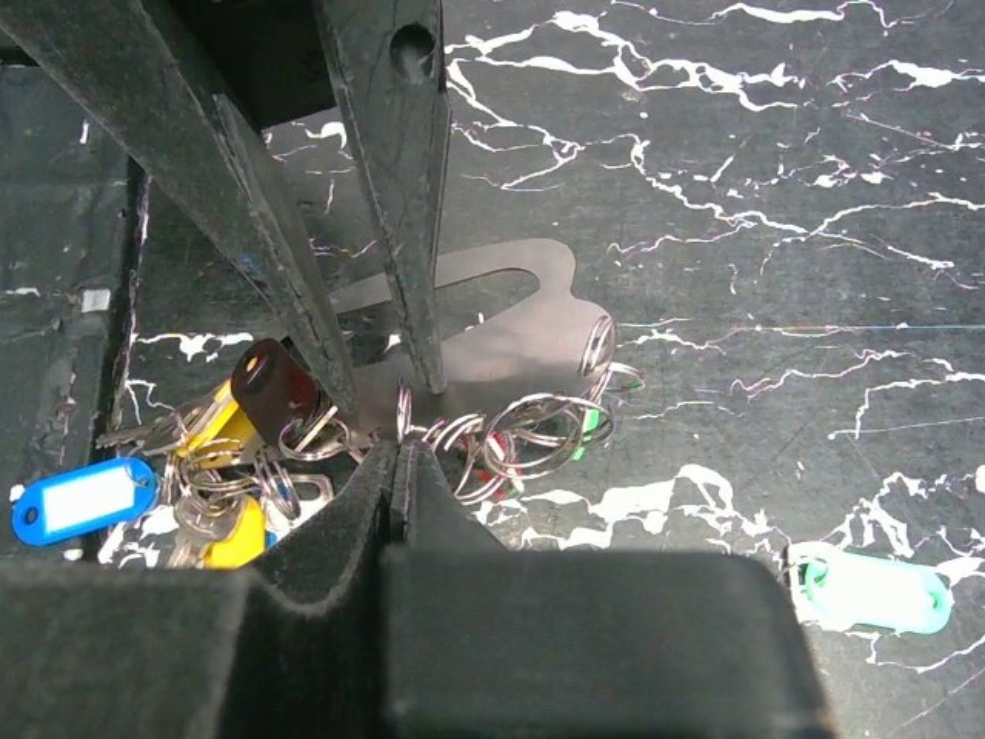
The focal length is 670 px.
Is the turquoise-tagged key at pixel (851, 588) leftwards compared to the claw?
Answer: no
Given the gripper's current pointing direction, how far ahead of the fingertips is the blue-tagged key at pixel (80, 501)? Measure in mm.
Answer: 29 millimeters
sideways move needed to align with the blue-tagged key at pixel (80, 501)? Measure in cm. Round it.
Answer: 11 centimeters left
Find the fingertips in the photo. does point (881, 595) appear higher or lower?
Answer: lower
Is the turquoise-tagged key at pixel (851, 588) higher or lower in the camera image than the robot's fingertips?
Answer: lower
